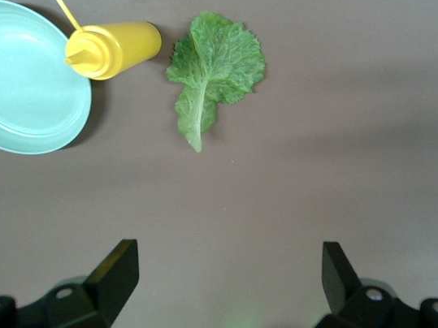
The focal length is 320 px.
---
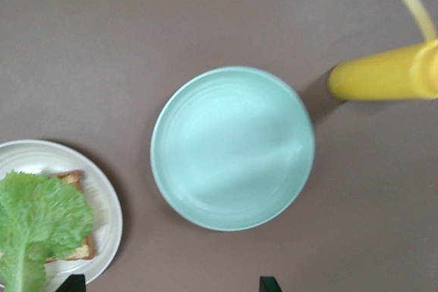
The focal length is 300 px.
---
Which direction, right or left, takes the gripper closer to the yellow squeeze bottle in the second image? Right.
